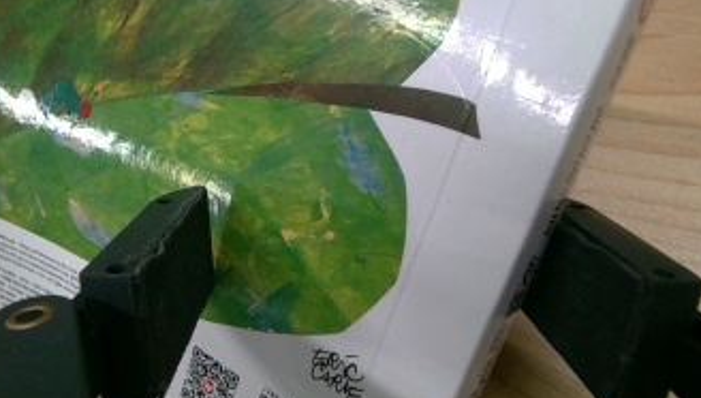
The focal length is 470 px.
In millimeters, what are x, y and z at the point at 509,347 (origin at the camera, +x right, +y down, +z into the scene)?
(39, 37, 117)

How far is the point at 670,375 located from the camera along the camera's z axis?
6.7 centimetres

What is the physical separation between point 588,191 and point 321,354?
0.093 m

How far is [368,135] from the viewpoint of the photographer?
0.264 feet

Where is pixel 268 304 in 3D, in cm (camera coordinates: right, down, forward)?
(-1.5, 2.0, 8.6)

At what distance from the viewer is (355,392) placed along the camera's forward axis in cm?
8.1

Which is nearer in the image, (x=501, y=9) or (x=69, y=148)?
(x=501, y=9)

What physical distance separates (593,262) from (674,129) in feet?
0.286

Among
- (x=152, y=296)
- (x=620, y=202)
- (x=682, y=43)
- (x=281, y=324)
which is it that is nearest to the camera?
(x=152, y=296)

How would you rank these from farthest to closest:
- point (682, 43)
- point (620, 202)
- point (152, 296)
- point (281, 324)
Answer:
1. point (682, 43)
2. point (620, 202)
3. point (281, 324)
4. point (152, 296)

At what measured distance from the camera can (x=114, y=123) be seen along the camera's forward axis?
9.7 cm

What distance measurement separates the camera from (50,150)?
0.102m

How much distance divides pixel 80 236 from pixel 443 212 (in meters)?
0.079

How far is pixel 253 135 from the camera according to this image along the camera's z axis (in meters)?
0.087

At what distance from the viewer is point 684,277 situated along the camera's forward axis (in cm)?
6.4

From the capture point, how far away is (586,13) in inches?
2.75

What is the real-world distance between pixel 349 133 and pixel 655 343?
5.5 centimetres

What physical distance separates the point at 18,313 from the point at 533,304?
83mm

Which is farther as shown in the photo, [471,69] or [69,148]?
[69,148]

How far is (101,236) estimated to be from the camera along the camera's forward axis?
0.322 ft

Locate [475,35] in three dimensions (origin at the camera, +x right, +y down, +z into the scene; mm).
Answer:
(20, -26, 75)

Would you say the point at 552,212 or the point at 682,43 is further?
the point at 682,43
